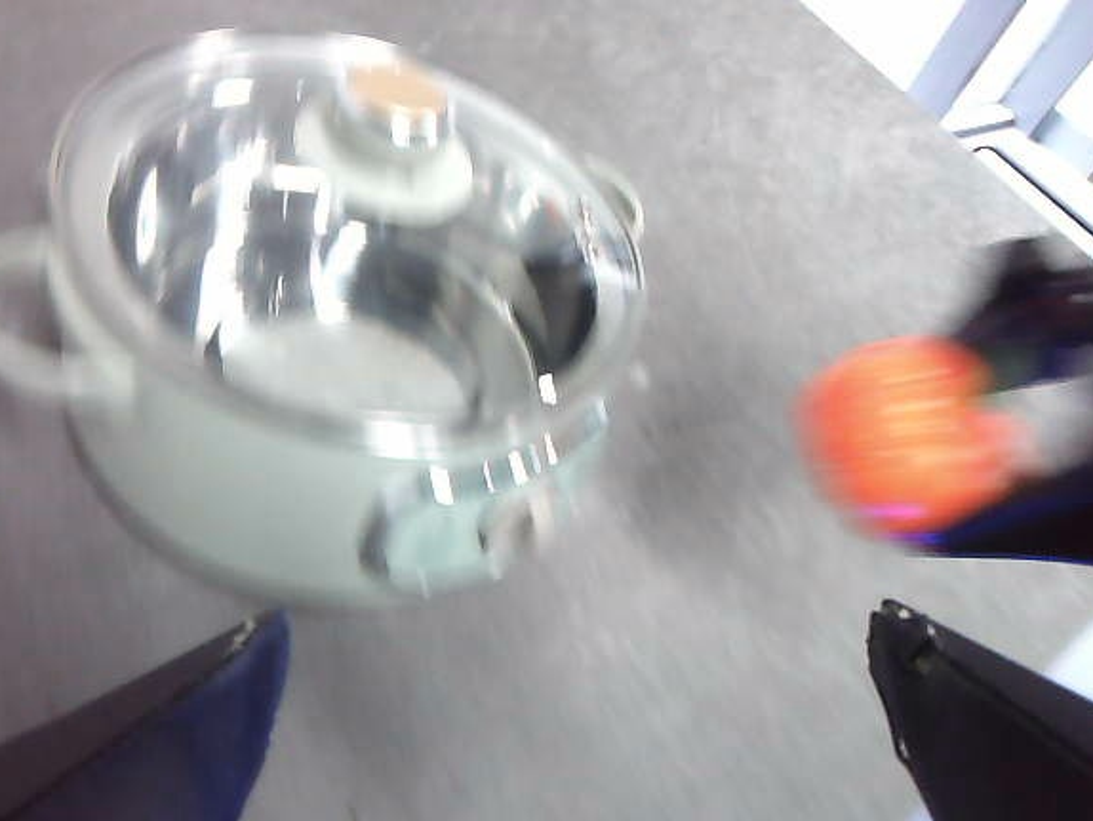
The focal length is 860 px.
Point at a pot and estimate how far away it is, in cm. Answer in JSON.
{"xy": [246, 458], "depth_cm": 31.4}
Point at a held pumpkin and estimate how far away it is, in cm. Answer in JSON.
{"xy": [907, 437], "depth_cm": 28.4}
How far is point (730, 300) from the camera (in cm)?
65.6
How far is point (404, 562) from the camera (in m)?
0.35
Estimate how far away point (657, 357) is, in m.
0.59
